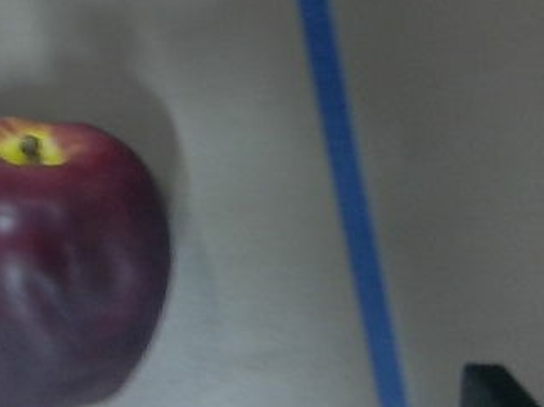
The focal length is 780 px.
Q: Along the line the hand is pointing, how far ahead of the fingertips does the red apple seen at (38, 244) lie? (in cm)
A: Approximately 4.8 centimeters.
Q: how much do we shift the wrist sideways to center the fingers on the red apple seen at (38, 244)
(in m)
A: 0.044 meters left.
